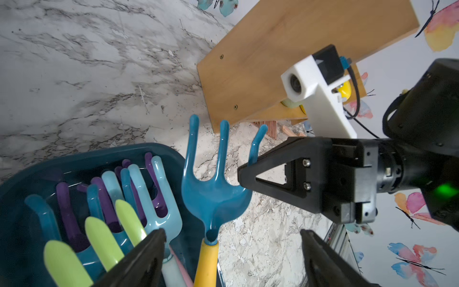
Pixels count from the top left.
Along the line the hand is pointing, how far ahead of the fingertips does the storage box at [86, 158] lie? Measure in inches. 2.7 in in the pointing direction.
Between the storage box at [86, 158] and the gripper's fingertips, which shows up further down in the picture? The gripper's fingertips are further down in the picture.
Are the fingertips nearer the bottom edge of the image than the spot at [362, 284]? No.
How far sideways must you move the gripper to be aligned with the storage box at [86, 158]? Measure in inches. Best guess: 5.4 in to the left.
